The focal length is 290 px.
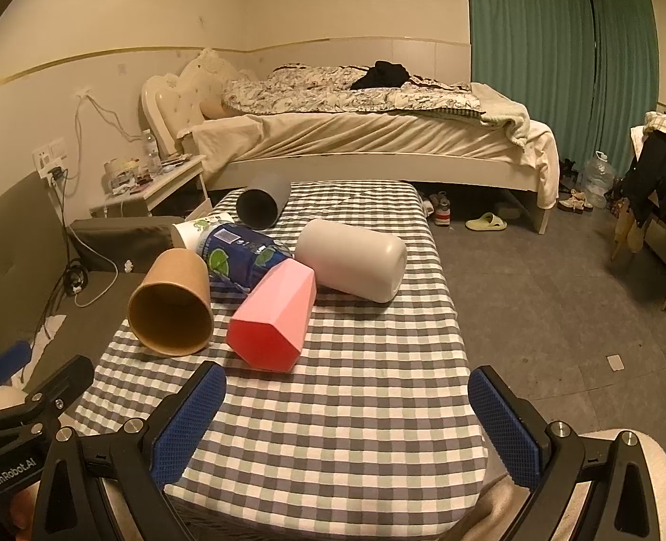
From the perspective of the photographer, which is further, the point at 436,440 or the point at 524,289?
the point at 524,289

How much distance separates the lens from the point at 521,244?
124.3 centimetres

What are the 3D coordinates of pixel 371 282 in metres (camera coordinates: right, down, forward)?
(0.036, 0.011, 0.267)

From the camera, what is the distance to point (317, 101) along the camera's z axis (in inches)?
49.26

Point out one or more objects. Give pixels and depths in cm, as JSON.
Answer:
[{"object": "white cup", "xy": [352, 259], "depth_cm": 27.0}, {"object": "pink faceted cup", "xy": [273, 320], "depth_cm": 20.8}, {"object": "blue printed cup", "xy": [240, 256], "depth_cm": 28.2}, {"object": "brown paper cup", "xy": [174, 308], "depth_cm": 29.2}, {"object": "checkered table", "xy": [349, 426], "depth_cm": 19.3}, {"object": "dark grey cup", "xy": [261, 202], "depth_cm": 43.9}]

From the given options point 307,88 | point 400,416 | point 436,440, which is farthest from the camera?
point 307,88

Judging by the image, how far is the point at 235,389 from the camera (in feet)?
0.737

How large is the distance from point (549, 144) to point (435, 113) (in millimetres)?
599

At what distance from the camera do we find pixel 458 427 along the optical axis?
7.04 inches

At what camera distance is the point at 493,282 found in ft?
3.434

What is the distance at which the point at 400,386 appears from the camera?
0.216 m

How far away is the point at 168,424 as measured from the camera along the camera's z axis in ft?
0.209

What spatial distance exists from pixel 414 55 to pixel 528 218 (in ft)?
5.853

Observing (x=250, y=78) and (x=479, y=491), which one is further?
(x=250, y=78)

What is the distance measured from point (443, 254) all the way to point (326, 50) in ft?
7.114

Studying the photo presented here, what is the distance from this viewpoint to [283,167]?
128.2cm

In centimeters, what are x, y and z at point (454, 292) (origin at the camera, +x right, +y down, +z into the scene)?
(45.6, 8.0, 102.7)

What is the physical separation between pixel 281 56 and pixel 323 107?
5.192 ft
